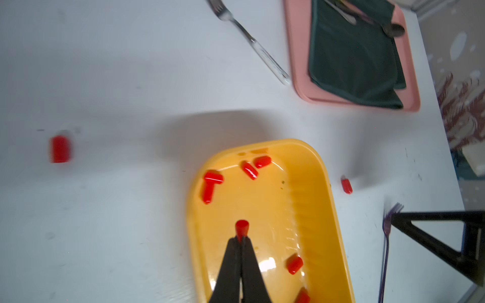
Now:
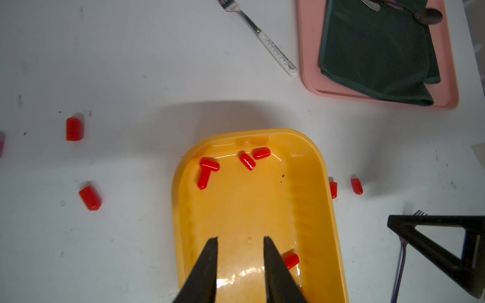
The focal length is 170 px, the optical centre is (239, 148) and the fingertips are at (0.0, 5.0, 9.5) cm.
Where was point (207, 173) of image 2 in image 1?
[211, 186]
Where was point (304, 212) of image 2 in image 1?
[306, 216]
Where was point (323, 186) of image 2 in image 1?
[326, 191]
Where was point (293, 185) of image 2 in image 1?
[294, 191]
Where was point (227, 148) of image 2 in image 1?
[230, 159]
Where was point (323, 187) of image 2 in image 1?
[326, 191]
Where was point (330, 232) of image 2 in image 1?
[334, 234]
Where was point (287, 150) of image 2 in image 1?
[287, 157]
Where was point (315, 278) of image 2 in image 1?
[319, 278]
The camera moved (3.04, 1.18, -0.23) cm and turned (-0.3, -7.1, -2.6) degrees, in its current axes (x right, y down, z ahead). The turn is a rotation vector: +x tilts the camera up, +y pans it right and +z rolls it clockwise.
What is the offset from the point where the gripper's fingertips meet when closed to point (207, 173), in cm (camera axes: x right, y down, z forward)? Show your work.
In image 1: (211, 186)
Lens distortion: small
Without the rotation = (211, 186) rotated by (0.3, 7.1, 2.6) degrees = (231, 184)
Disparity in x = 231 - 207 = 24 px
Pixels from centre = 231 - 239 = -8 px
Depth = (focal length * move right - pixels from centre * move ahead) / disparity = (170 * 3.04 - (-8) * (-0.23)) / 24 = (516.8 - 1.84) / 24 = 514.96 / 24 = 21.5 cm
Right of the camera ≈ -4.1 cm
Down from the camera ≈ 3.0 cm
From the fingertips = (right, down, depth) - fingertips = (-4.1, 3.0, 21.5) - (0.0, 5.0, 9.5) = (-4.1, -2.0, 12.0) cm
Between the fingers? no
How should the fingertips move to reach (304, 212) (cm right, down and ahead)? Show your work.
In image 1: (306, 216)
Lens distortion: small
Without the rotation = (306, 216) rotated by (0.3, 7.1, 2.6) degrees = (328, 223)
Disparity in x = 328 - 304 = 24 px
Pixels from centre = 328 - 239 = 89 px
Depth = (focal length * move right - pixels from centre * move ahead) / disparity = (170 * 3.04 - 89 * (-0.23)) / 24 = (516.8 - (-20.47)) / 24 = 537.27 / 24 = 22.4 cm
Right of the camera ≈ 8.5 cm
Down from the camera ≈ 7.9 cm
From the fingertips = (right, down, depth) - fingertips = (8.5, 7.9, 22.4) - (0.0, 5.0, 9.5) = (8.5, 2.9, 12.9) cm
Between the fingers? no
